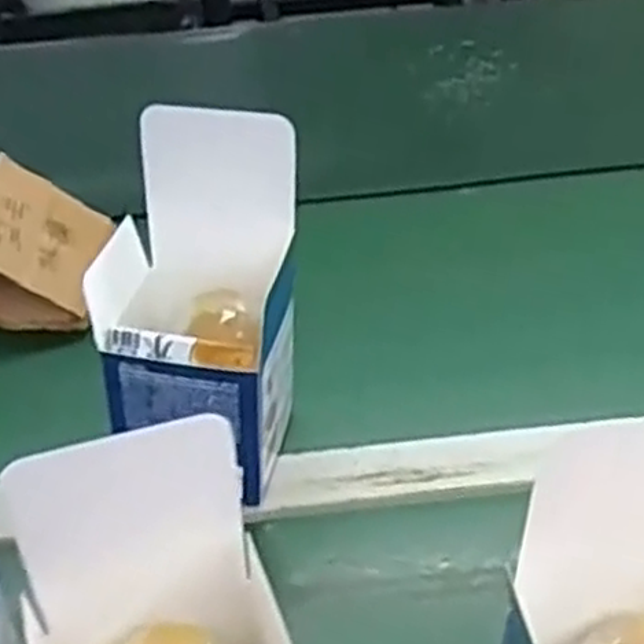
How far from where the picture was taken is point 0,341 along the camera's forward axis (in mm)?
698

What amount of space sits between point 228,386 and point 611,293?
0.327 metres

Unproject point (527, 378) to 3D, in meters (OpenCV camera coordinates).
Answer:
(0.143, 0.040, 0.697)

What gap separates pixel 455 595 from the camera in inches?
19.10

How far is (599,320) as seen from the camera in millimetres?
695

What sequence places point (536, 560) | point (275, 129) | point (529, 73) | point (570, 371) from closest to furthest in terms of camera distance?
1. point (536, 560)
2. point (275, 129)
3. point (570, 371)
4. point (529, 73)

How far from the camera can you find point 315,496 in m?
0.538

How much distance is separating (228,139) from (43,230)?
8.89 inches

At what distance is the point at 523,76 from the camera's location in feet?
2.934

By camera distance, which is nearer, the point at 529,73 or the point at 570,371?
the point at 570,371

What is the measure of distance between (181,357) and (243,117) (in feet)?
0.397

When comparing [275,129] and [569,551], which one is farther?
[275,129]

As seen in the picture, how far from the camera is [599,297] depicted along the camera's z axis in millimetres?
696

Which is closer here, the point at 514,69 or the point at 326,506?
the point at 326,506

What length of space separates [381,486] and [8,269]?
27.7cm

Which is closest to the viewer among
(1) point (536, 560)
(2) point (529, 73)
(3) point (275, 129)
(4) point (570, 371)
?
(1) point (536, 560)

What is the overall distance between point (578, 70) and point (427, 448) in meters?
0.472

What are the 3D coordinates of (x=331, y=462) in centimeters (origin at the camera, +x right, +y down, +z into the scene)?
(0.5, 8.0, 56.2)

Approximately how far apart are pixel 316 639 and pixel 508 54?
25.58 inches

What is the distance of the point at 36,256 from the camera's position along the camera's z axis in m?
0.643

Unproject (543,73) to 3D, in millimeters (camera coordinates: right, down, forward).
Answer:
(192, -216, 896)

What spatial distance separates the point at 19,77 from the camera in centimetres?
107.7

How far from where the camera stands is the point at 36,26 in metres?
2.065
